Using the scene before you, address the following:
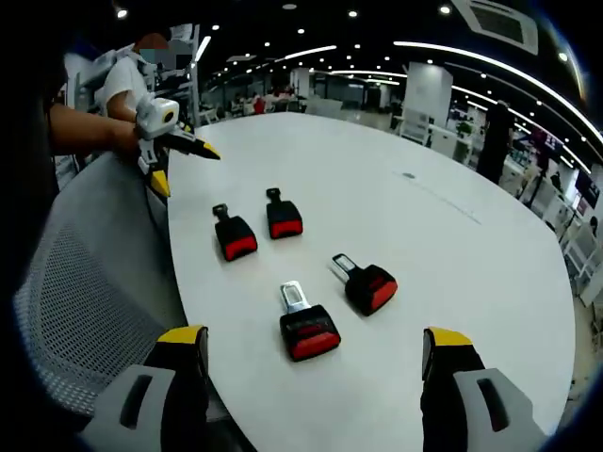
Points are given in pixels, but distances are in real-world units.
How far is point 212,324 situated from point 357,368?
0.167 meters

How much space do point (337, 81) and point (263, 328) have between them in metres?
6.548

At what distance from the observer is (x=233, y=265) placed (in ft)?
0.880

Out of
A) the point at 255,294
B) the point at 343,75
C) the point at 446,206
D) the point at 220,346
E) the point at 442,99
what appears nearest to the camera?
the point at 220,346

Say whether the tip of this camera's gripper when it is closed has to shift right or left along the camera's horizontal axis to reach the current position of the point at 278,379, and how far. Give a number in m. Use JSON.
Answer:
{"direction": "left", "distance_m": 0.032}

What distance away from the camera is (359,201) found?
0.406 m

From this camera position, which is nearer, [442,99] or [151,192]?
[151,192]

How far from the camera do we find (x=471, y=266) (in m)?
0.271

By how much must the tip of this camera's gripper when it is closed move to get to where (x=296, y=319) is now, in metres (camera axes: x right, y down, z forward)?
(-0.015, 0.024, 0.062)

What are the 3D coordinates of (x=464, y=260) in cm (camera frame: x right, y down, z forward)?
(28.6, 4.8, 28.2)

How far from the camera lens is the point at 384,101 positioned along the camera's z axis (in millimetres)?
4487

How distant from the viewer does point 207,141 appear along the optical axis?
836 mm

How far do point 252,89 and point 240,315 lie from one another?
6.271 meters

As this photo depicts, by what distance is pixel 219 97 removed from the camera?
4.285 meters

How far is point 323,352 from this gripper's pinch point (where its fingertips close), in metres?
0.081

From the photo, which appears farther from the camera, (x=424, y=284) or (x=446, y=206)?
(x=446, y=206)

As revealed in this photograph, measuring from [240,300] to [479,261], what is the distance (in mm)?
417

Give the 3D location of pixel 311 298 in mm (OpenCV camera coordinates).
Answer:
(5, 78, 234)

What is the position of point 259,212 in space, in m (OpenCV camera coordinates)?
(-0.089, -0.040, 0.366)

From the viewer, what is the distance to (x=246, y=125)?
1108 millimetres

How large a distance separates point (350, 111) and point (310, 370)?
5871mm

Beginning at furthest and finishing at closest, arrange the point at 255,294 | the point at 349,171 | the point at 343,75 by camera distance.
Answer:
the point at 343,75 > the point at 349,171 > the point at 255,294

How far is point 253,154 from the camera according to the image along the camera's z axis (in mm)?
627

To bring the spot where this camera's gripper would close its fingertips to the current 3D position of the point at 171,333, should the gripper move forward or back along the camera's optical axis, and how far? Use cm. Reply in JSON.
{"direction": "back", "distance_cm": 4.7}

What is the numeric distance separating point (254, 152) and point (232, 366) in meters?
0.659

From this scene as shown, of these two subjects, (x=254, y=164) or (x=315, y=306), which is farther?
(x=254, y=164)

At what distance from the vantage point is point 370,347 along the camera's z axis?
18.5 cm
